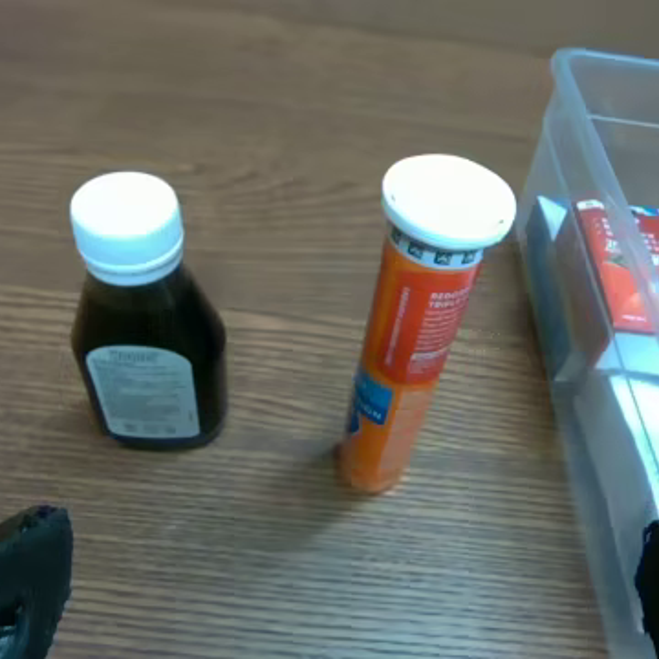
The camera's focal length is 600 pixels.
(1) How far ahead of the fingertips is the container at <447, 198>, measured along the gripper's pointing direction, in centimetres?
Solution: 7.4
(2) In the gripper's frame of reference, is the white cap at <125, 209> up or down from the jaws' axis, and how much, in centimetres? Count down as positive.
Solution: -3.0
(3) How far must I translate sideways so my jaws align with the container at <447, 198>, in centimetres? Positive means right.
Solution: 2.4
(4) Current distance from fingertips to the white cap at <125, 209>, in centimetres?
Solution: 11.7
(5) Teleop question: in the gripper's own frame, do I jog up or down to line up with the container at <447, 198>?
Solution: up
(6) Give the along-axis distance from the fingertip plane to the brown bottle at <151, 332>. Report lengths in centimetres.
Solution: 9.7
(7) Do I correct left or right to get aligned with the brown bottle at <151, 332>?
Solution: left
